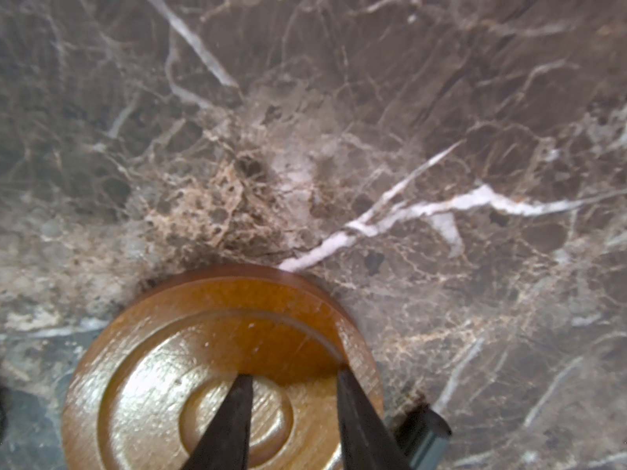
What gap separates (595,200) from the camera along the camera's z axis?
0.115 metres

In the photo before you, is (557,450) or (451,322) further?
(557,450)

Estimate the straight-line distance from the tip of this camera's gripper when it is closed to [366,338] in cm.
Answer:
3.3

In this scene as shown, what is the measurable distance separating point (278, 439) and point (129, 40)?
12.7cm

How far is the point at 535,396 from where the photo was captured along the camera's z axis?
0.134m

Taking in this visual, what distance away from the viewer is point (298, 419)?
0.093 meters

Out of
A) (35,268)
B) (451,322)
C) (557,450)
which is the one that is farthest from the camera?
(557,450)

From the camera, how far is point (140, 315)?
7.3 centimetres

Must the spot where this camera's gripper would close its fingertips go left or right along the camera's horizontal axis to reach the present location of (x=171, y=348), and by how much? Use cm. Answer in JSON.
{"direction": "left", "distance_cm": 3.6}

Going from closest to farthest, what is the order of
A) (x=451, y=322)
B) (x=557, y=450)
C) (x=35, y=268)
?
(x=35, y=268)
(x=451, y=322)
(x=557, y=450)

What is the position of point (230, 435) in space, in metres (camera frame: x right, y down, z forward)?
(-0.021, 0.047, 0.064)

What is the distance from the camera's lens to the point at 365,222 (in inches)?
3.76

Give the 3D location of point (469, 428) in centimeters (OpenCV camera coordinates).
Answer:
(7.3, 8.5, 13.0)

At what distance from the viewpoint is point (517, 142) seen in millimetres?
102

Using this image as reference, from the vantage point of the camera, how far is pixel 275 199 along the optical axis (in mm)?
86

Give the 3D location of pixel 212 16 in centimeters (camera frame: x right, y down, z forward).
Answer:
(-2.8, -5.7, 7.2)

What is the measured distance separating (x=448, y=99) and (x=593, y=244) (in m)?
0.089

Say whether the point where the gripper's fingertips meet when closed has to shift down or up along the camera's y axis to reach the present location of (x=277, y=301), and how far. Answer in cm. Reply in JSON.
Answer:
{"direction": "up", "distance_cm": 3.2}

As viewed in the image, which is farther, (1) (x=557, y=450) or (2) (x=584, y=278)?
(1) (x=557, y=450)

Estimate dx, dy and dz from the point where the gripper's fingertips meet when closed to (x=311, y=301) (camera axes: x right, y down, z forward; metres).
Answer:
(0.007, -0.031, -0.010)

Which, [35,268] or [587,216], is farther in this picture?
[587,216]

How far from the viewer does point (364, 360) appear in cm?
9.3

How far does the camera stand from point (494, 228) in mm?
108

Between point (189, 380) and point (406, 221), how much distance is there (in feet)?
0.292

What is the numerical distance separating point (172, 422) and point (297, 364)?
45mm

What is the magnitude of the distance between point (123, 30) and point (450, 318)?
0.473 feet

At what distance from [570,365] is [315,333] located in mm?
132
